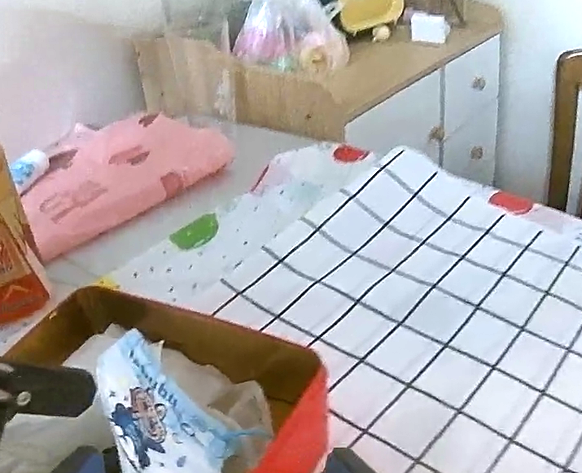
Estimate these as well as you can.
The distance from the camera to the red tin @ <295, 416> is 11.3 inches.
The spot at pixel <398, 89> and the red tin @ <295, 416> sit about 23.9 inches from each other.
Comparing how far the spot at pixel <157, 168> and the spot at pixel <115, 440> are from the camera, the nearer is the spot at pixel <115, 440>.
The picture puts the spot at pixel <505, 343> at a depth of 15.9 inches.
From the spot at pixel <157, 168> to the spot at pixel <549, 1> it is 33.0 inches.
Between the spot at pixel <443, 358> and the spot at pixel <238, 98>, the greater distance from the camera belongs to the spot at pixel <238, 98>.
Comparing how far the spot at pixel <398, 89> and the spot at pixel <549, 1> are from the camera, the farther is the spot at pixel <549, 1>.
